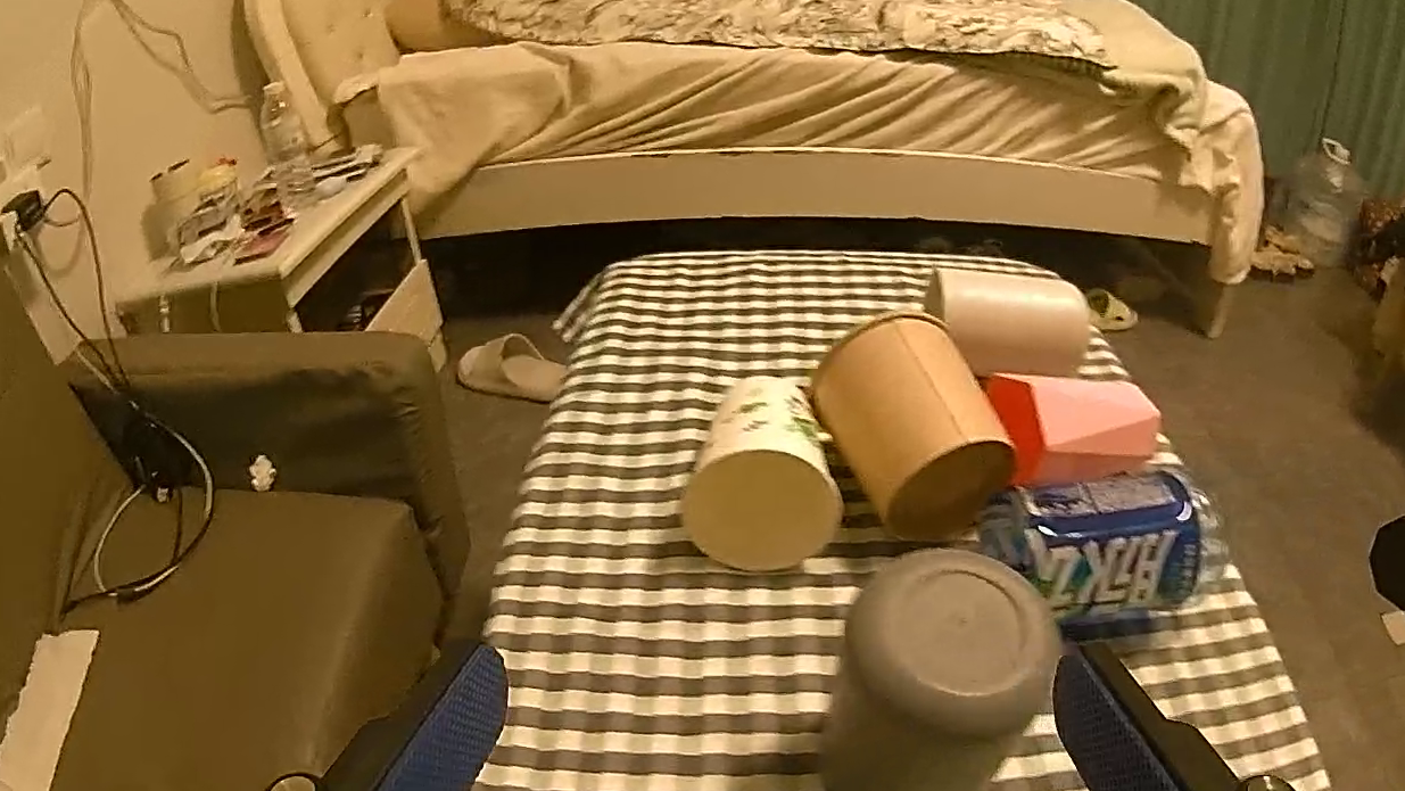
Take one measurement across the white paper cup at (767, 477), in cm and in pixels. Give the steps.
Actual span ≈ 6.9 cm
Edges: (701, 449), (843, 509)
Span in the image = √((843 - 701)² + (509 - 449)²) = 154 px
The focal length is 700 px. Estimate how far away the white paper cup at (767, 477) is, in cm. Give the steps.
Depth = focal length · actual span / span in the image = 700 · 6.9 / 154 = 31.4 cm
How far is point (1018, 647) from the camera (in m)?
0.192
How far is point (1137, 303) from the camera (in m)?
1.601
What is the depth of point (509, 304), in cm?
149.6
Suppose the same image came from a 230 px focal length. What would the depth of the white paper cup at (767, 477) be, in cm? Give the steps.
Depth = focal length · actual span / span in the image = 230 · 6.9 / 154 = 10.3 cm
